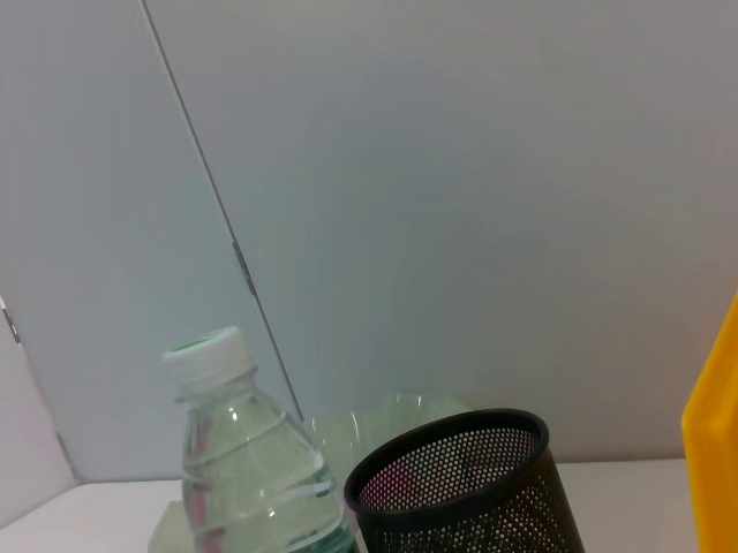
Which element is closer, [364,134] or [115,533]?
[364,134]

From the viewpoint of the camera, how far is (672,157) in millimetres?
376

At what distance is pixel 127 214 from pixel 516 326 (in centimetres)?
37.6

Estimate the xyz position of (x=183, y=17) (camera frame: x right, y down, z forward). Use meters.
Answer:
(-0.145, -0.196, 0.530)

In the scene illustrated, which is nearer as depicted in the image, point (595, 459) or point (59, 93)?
point (595, 459)

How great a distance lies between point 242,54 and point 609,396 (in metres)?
0.346

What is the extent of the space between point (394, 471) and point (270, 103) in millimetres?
308

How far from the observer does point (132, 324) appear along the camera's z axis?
68.5 centimetres

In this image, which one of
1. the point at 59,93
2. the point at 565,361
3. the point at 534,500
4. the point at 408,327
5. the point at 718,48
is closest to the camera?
the point at 534,500

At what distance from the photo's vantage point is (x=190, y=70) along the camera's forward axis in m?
0.543

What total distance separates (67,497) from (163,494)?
0.594 feet

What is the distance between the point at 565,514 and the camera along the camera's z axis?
0.263 meters

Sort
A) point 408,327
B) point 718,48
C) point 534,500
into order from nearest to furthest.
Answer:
point 534,500 → point 718,48 → point 408,327

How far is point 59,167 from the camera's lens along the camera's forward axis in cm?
67.2

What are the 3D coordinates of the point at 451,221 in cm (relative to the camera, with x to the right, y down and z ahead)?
(4.9, -3.7, 45.9)

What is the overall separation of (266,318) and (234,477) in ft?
1.075

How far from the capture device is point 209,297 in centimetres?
61.2

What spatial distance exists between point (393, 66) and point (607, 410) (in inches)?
10.10

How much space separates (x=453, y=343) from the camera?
0.488m

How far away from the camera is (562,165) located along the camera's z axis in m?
0.409

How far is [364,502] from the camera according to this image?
0.282 m

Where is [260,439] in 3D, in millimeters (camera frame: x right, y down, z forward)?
(-44, 61, 264)

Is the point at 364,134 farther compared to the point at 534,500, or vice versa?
the point at 364,134
